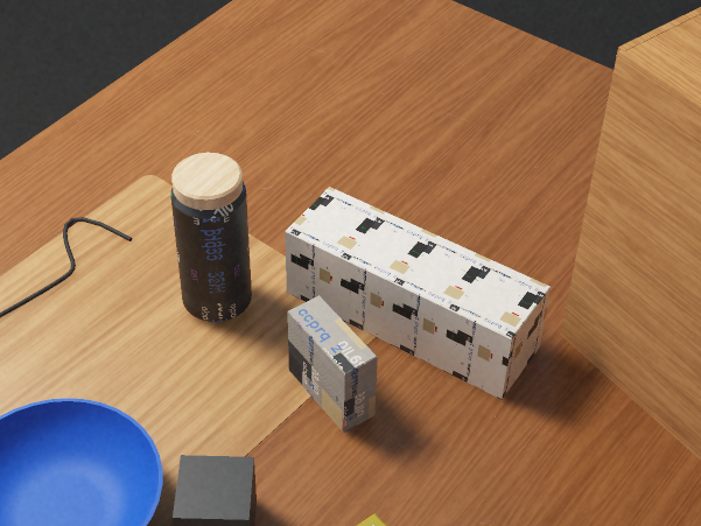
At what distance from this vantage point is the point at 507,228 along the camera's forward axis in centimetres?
119.4

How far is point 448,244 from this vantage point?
1069 millimetres

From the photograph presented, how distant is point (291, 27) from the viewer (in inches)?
55.35

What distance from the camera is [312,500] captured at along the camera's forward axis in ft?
3.23

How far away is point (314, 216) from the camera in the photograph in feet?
3.57

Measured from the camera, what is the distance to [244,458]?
0.94m

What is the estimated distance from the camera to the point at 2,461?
3.222ft

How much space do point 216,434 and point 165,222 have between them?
0.25 metres

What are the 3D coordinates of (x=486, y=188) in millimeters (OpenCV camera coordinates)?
(129, -71, 1231)

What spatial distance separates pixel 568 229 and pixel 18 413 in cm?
52.0

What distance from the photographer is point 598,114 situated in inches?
51.57

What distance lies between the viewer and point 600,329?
3.453 ft

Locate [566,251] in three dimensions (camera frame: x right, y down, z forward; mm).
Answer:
(194, -11, 1174)

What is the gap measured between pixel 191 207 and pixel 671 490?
16.83 inches

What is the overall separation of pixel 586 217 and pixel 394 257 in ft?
0.52

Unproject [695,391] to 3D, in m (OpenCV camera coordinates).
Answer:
(0.260, 0.097, 0.984)
